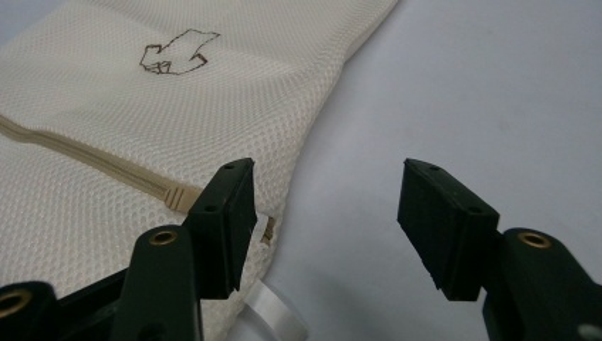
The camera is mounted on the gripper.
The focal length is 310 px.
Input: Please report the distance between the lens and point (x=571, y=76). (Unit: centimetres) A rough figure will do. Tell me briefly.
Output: The camera's distance to point (x=571, y=76) comes out to 21 cm.
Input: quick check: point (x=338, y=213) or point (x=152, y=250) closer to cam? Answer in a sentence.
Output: Checking point (x=338, y=213) against point (x=152, y=250), the one with less depth is point (x=152, y=250).
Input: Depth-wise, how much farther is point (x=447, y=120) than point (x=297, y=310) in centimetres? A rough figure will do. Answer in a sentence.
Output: Point (x=447, y=120) is farther from the camera than point (x=297, y=310) by 6 cm.
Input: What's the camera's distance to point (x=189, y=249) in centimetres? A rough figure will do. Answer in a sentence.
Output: From where the picture was taken, point (x=189, y=249) is about 6 cm away.
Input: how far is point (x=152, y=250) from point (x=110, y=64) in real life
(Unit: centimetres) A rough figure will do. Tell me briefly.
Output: The distance of point (x=110, y=64) from point (x=152, y=250) is about 25 cm.
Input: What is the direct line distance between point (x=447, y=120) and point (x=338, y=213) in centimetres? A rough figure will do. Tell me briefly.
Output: The distance separating point (x=447, y=120) and point (x=338, y=213) is roughly 10 cm.
